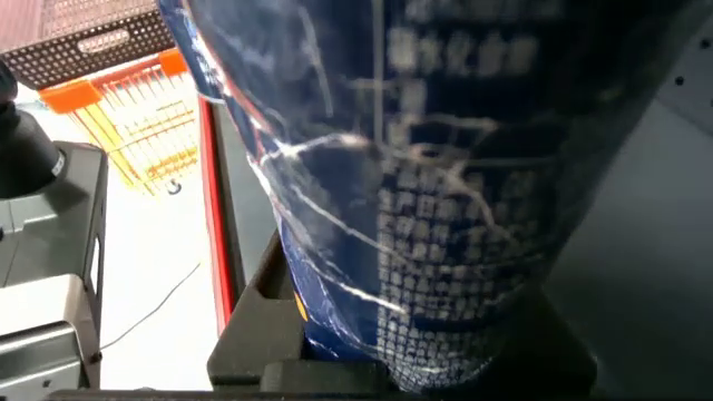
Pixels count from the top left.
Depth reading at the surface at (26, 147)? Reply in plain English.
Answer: From the lens, the surface at (26, 147) is about 37.6 cm away.
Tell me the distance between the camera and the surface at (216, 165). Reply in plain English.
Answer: As far as I can tell, the surface at (216, 165) is 25.3 cm from the camera.
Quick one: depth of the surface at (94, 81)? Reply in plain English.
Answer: The distance from the camera to the surface at (94, 81) is 59.2 cm.
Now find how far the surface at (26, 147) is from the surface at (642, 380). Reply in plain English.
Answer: From the surface at (642, 380) to the surface at (26, 147) it is 53.6 cm.
